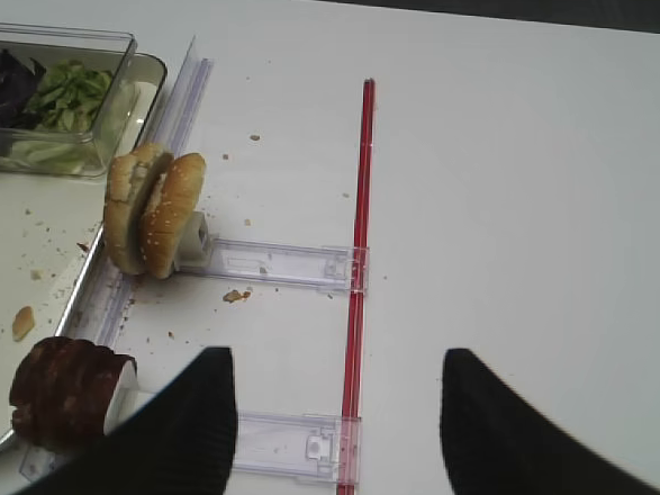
Q1. From the camera, how far is the point at (549, 206)?
A1. 18.1 inches.

Q2. Quick one: depth of the point at (571, 48)?
A2. 23.5 inches.

Q3. How much farther into the scene does the point at (630, 153) lie than the point at (647, 376)?
A3. 5.0 inches.

Q4. So how far away from us is the point at (241, 469) in this picture?
A4. 12.8 inches.

Q5. What distance is the point at (490, 123) from the camera at?
A5. 20.5 inches.

Q6. Tell me the distance from the camera to the point at (210, 259).
A6. 16.0 inches.

Q7. how far apart the point at (549, 206) and the point at (210, 259)
A7. 11.1 inches.

